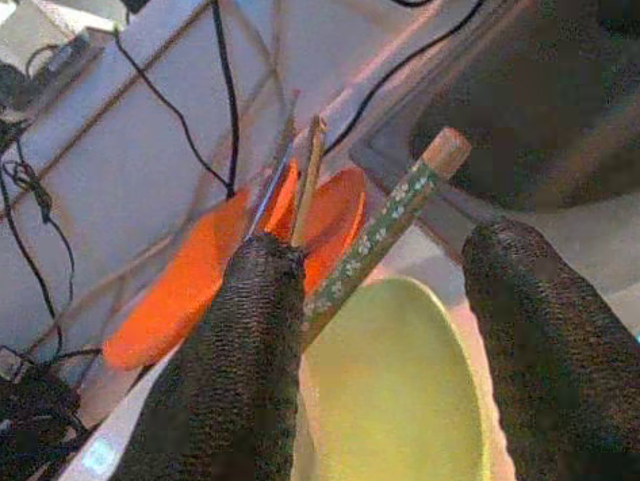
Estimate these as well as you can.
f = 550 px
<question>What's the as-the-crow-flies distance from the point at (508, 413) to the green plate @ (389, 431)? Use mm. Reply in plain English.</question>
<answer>As the crow flies, the point at (508, 413) to the green plate @ (389, 431) is 141 millimeters.</answer>
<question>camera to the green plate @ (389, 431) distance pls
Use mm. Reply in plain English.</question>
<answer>Relative to the camera, the green plate @ (389, 431) sits at a depth of 210 millimeters.</answer>
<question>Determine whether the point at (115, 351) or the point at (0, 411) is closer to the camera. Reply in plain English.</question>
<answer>Measured from the camera, the closer of the point at (115, 351) and the point at (0, 411) is the point at (115, 351).</answer>
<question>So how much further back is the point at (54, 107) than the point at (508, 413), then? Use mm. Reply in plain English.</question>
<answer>The distance from the camera to the point at (54, 107) exceeds that to the point at (508, 413) by 452 millimeters.</answer>
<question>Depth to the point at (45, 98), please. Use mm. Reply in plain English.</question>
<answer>In camera coordinates, the point at (45, 98) has a depth of 506 millimeters.</answer>
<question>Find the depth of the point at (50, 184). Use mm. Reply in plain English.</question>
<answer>Looking through the camera, the point at (50, 184) is about 566 millimeters away.</answer>
